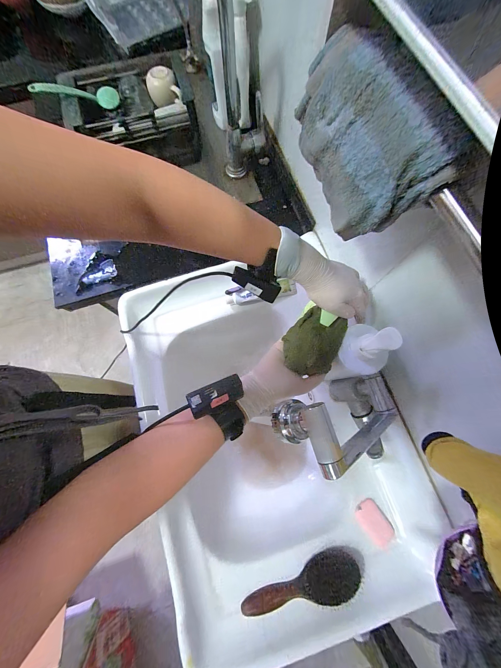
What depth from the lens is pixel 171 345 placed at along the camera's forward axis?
0.546m

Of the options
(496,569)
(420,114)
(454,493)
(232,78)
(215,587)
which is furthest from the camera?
(232,78)

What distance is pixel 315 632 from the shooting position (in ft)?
1.236

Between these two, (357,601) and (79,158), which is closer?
(79,158)

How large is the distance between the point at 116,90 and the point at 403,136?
3.089ft

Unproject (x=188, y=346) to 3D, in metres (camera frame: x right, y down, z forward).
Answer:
(-0.147, 0.030, 0.554)

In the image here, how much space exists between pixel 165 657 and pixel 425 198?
163.7 centimetres

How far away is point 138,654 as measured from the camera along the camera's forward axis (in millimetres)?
912

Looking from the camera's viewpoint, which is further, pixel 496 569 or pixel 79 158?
pixel 496 569

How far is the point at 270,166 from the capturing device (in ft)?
2.028

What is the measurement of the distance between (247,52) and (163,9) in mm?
426

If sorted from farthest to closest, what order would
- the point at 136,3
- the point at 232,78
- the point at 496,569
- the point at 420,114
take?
1. the point at 136,3
2. the point at 232,78
3. the point at 496,569
4. the point at 420,114

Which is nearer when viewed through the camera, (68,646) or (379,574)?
(379,574)

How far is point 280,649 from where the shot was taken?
0.370 m

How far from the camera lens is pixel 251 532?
1.567 ft

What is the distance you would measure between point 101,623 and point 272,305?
1.317 meters

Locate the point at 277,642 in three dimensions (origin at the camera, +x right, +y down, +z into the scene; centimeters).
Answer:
(4.4, 49.2, 37.6)

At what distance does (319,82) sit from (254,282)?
20.6 centimetres

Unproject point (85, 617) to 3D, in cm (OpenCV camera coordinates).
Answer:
(-58.4, 100.2, 83.2)

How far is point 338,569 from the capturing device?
41.5cm

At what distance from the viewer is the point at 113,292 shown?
53.0cm

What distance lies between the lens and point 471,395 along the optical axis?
32.3 centimetres

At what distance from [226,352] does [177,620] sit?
467 millimetres
